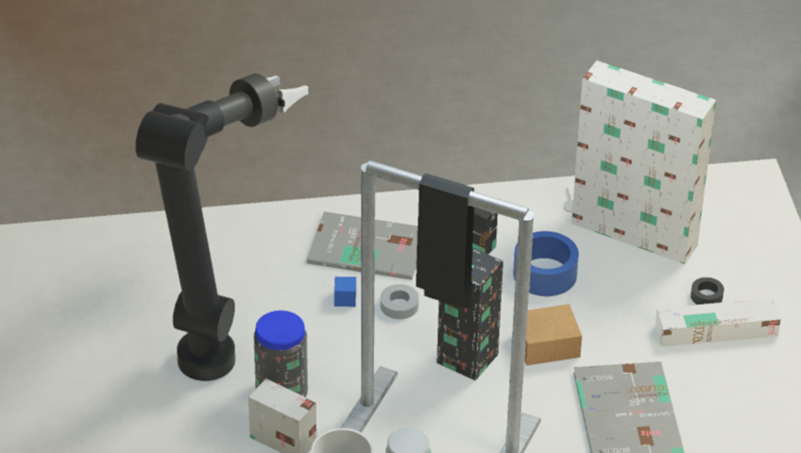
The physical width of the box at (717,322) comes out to 0.2 ft.
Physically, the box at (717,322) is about 0.6 ft in length.
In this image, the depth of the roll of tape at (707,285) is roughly 12.9 ft.
